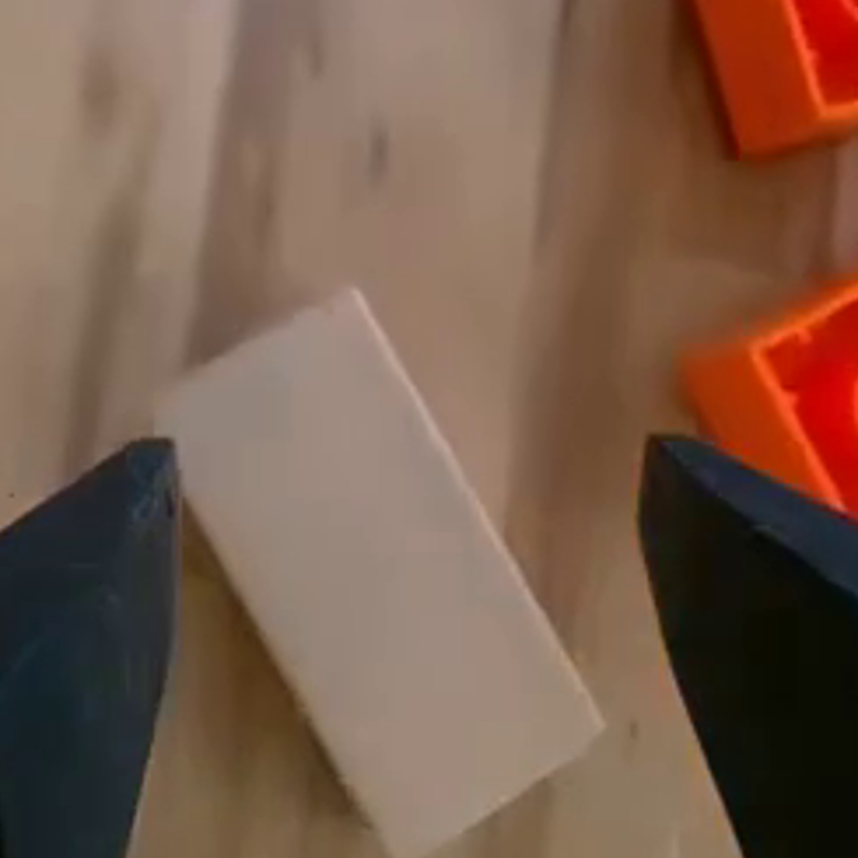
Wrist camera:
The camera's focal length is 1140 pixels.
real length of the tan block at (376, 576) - 62 millimetres
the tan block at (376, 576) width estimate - 31 millimetres
